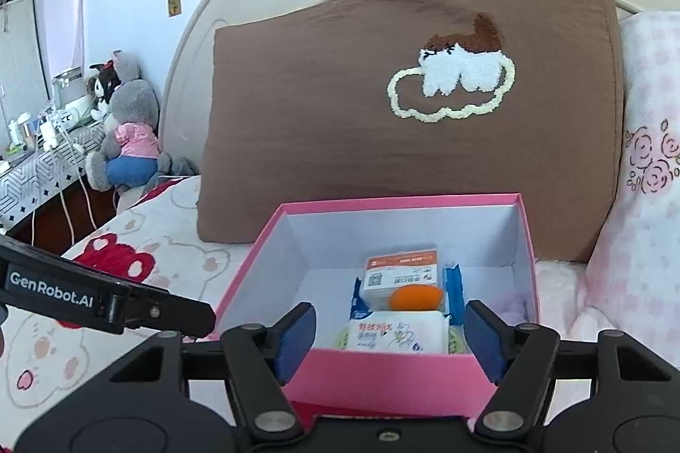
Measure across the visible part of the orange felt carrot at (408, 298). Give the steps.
True size ≈ 5.2 cm
Edge pixels: (389, 298), (442, 298)
Size in pixels = 442 - 389 = 53 px
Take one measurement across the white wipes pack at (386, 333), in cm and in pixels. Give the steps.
True size ≈ 8.1 cm
Edge pixels: (348, 333), (449, 333)
Size in pixels = 449 - 348 = 101 px
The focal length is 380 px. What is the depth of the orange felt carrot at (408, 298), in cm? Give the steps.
Depth = focal length * true size / size in pixels = 380 * 5.2 / 53 = 37.3 cm
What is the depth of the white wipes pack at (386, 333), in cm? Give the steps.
Depth = focal length * true size / size in pixels = 380 * 8.1 / 101 = 30.5 cm
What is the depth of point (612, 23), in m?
0.31
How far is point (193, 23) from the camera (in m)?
0.69
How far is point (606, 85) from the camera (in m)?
0.33
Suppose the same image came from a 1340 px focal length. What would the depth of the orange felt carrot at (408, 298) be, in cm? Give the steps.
Depth = focal length * true size / size in pixels = 1340 * 5.2 / 53 = 131.5 cm
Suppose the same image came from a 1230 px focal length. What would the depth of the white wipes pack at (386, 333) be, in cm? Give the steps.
Depth = focal length * true size / size in pixels = 1230 * 8.1 / 101 = 98.6 cm
